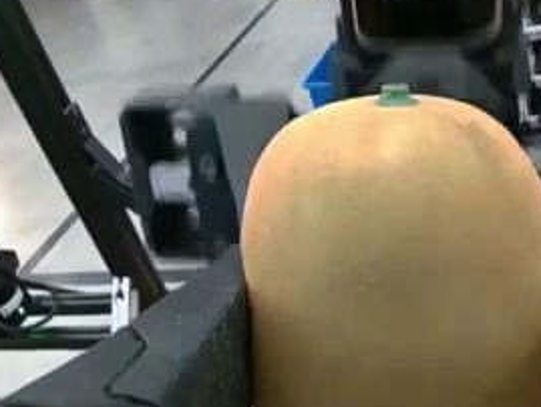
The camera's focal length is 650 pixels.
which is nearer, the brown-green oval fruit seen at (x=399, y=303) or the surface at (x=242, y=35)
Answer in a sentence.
Comparing the brown-green oval fruit seen at (x=399, y=303) with the surface at (x=242, y=35), the nearer to the camera is the brown-green oval fruit seen at (x=399, y=303).
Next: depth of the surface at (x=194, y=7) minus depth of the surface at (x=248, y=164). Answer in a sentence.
How much farther the surface at (x=194, y=7) is than the surface at (x=248, y=164) from the camera: 481.0 cm.
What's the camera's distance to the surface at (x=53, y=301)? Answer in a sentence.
The z-distance from the camera to the surface at (x=53, y=301) is 84.7 cm.
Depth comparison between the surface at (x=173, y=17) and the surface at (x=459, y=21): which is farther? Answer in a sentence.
Out of the surface at (x=173, y=17) and the surface at (x=459, y=21), the one further from the camera is the surface at (x=173, y=17).
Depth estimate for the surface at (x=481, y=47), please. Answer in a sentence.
The surface at (x=481, y=47) has a depth from the camera of 18.0 cm.
